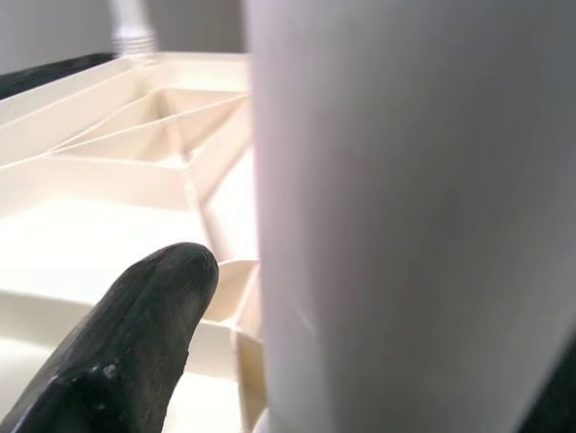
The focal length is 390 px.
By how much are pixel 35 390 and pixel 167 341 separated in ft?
0.068

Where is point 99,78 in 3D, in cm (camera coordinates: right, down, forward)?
(-18.5, -13.5, 38.2)

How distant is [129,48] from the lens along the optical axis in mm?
450

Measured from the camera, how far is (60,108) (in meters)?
0.304

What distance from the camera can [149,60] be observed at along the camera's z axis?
0.436 meters

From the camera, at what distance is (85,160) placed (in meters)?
0.235

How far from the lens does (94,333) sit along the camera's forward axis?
6.1 centimetres

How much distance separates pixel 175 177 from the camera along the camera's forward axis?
222mm

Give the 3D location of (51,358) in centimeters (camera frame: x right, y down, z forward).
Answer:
(-3.6, 2.2, 5.9)

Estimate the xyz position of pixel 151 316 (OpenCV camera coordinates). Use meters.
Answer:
(-0.023, 0.017, 0.066)

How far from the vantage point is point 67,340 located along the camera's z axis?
0.203ft

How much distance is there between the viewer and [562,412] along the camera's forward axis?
0.185ft

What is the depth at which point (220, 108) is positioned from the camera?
333 mm
